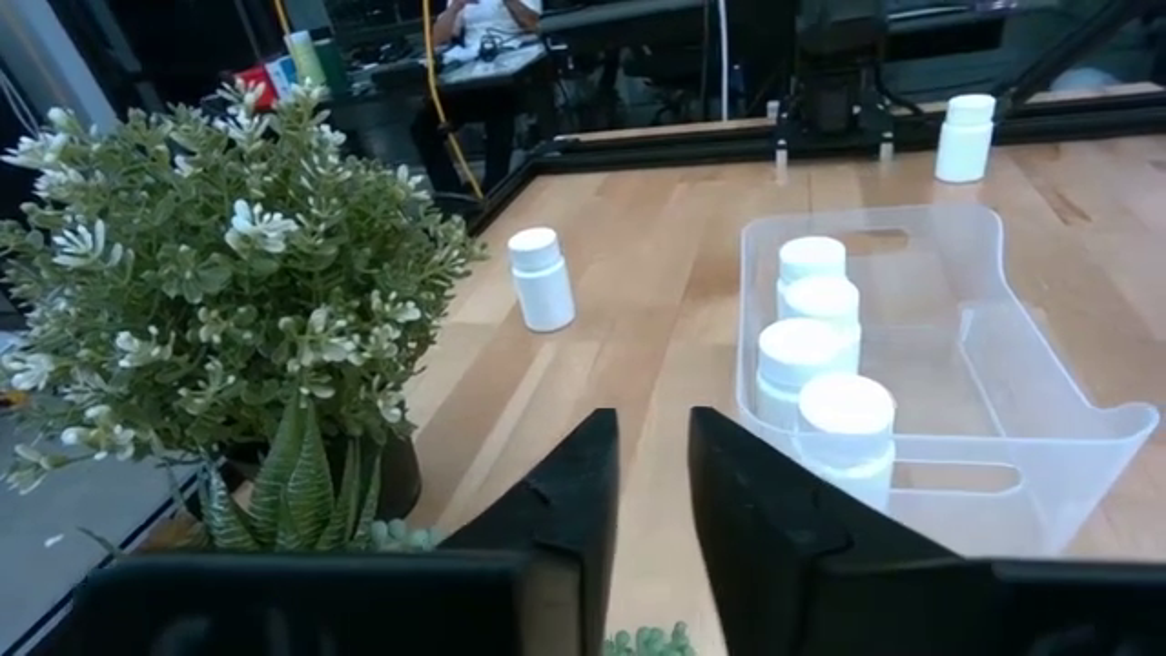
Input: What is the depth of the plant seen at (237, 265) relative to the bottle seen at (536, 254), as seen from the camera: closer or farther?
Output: Closer
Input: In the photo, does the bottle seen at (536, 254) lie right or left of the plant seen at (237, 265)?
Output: Right
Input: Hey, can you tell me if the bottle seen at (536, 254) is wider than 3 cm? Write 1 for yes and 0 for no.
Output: 1
